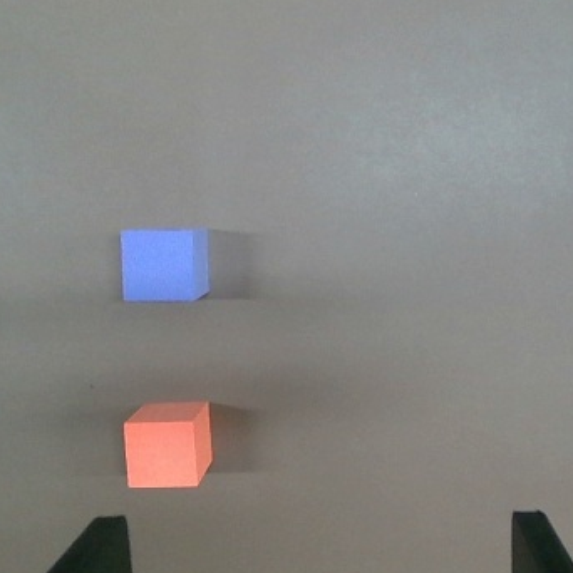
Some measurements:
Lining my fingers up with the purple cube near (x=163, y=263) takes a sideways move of 6.0 inches left.
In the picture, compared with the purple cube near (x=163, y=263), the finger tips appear lower.
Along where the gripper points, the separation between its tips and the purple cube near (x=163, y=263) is 15.2 inches.
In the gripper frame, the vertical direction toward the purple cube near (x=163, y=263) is up.
